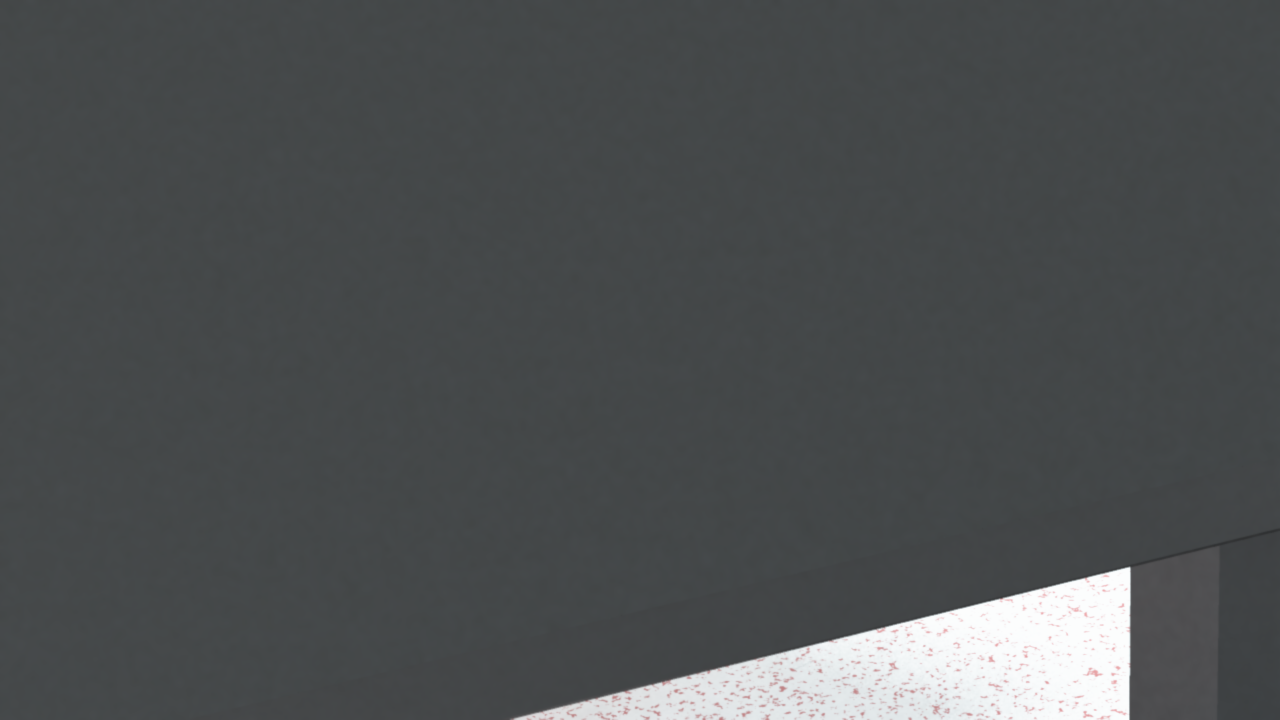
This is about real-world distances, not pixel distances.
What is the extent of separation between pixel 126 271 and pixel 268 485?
3.6cm

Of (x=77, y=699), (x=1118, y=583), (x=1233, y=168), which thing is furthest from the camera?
(x=1118, y=583)

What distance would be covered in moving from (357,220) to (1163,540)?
0.132 m

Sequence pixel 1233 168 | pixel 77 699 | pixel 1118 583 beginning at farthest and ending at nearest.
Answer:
pixel 1118 583 > pixel 1233 168 > pixel 77 699

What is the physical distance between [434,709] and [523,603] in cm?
1.8

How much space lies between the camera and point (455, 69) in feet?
2.130

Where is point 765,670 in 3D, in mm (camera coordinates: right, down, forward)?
(21, 52, 909)

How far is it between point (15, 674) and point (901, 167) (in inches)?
5.04

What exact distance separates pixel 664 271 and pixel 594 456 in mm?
25

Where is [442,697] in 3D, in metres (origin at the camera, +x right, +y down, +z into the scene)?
(-0.025, 0.043, 0.684)

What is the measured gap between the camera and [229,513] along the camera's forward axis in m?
0.660

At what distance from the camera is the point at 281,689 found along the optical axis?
0.672 metres

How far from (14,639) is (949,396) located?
5.01 inches

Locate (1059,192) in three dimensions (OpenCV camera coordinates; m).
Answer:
(0.054, -0.021, 0.693)

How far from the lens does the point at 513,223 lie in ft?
2.168

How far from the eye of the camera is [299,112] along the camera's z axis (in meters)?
0.643

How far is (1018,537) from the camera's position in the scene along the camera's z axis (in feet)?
2.336

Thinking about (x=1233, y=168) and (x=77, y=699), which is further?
(x=1233, y=168)

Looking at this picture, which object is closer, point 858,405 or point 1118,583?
point 858,405

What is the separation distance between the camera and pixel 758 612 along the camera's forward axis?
0.699 metres

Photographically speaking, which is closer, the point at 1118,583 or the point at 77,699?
the point at 77,699

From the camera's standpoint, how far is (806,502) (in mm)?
695

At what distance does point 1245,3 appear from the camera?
0.694m
